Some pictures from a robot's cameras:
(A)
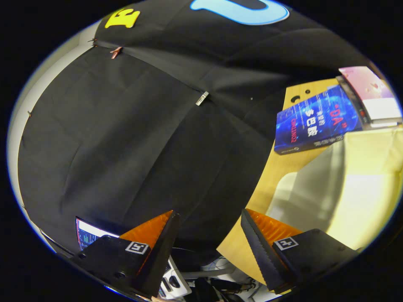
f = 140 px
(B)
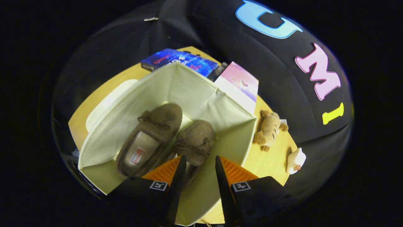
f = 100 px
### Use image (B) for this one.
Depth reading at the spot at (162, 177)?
7.8 centimeters

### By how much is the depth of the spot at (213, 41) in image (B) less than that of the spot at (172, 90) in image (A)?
21.4 centimeters

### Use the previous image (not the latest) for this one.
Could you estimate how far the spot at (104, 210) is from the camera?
49.2 centimeters

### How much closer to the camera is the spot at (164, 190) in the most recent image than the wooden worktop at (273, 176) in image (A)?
34.9 centimeters

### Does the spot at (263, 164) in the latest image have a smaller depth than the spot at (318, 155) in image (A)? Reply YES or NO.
NO

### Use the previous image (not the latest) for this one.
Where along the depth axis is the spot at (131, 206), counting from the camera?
55.2 centimeters

